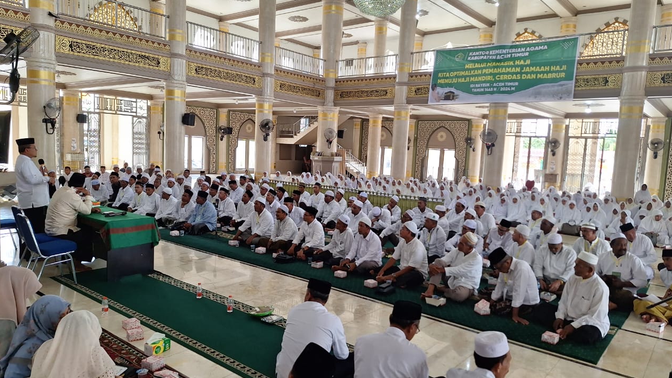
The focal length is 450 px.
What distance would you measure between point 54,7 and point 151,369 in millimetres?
8088

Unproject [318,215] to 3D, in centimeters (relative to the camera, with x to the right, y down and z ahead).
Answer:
(-35, 53, 886)

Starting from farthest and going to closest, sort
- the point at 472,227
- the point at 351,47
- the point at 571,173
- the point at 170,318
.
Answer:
1. the point at 351,47
2. the point at 571,173
3. the point at 472,227
4. the point at 170,318

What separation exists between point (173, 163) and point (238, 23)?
29.1ft

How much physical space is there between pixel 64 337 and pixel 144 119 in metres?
16.1

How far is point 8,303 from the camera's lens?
106 inches

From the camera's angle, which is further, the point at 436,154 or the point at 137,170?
the point at 436,154

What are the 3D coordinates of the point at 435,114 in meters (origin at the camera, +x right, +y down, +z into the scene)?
(3.94, -2.97, 17.62)

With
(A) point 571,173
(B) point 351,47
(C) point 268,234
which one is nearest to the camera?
(C) point 268,234

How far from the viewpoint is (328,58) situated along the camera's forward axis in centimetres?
1403

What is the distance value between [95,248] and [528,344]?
186 inches

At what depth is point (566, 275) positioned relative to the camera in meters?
4.91

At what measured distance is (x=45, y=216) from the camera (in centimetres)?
549

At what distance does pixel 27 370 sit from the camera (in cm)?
247

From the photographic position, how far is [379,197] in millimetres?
9117

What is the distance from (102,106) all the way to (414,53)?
35.8ft

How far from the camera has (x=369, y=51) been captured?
1992 centimetres

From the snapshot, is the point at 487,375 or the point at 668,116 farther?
the point at 668,116

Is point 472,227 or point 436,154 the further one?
point 436,154

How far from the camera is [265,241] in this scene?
6715 millimetres

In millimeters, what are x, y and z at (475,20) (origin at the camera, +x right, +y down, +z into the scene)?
(4834, -5833, 15396)

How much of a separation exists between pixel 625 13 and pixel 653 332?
1329cm

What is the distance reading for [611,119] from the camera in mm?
15471
